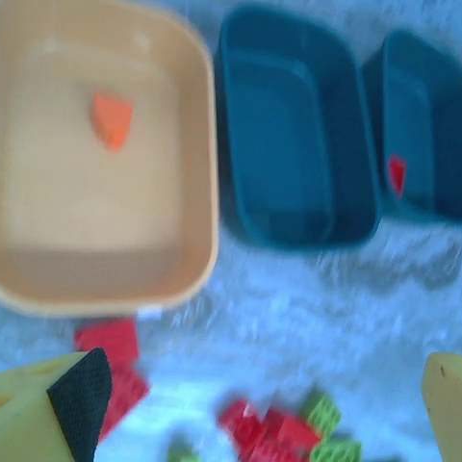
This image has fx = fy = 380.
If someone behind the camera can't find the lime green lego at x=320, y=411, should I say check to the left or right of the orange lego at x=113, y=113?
right
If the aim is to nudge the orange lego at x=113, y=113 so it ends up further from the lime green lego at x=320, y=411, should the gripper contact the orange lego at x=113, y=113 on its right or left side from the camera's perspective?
right
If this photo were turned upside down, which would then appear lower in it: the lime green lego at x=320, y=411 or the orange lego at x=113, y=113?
the orange lego
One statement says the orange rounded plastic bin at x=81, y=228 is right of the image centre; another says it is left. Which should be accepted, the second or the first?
the second
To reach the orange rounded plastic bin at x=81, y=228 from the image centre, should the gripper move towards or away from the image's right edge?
away from
